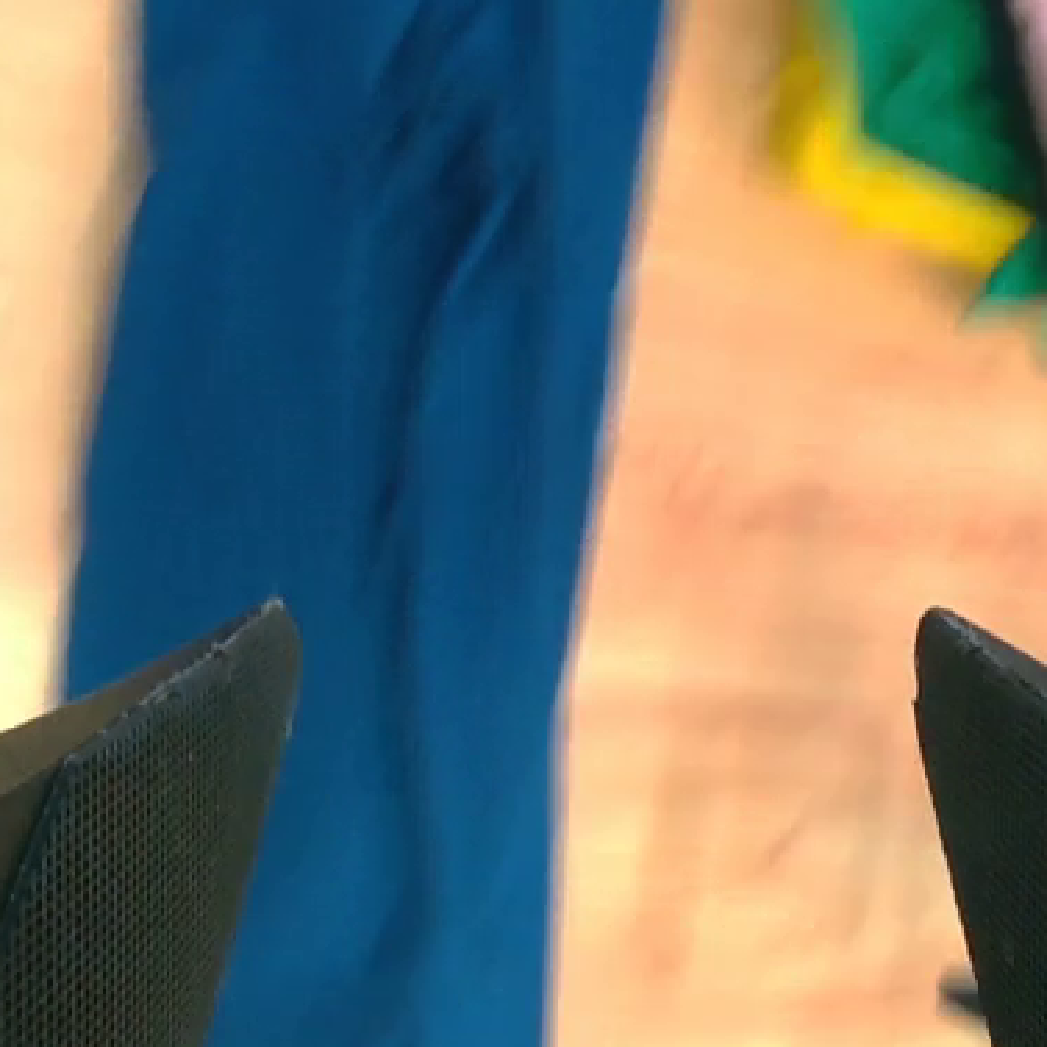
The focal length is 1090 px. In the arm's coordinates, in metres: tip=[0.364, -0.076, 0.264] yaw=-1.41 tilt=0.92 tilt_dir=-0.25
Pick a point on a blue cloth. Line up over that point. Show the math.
Blue cloth: pixel (404, 9)
Where the gripper would land: (257, 517)
Gap right in the image ≈ 0.047 m
Gap up in the image ≈ 0.177 m
Image right, in the arm's axes = (cos(yaw), sin(yaw)) = (cos(-1.41), sin(-1.41)) = (0.160, -0.987)
Image up, in the arm's axes = (-sin(yaw), cos(yaw)) = (0.987, 0.160)
Move = gap right × image right + gap up × image up = 0.047 × (0.160, -0.987) + 0.177 × (0.987, 0.160) = (0.182, -0.018) m
New position = tip + move = (0.364, -0.076) + (0.182, -0.018) = (0.546, -0.094) m
Distance to move = √(0.182² + (-0.018)²) = 0.183 m
Already lined up (within 0.02 m)? 0.183 ≥ 0.02, so no
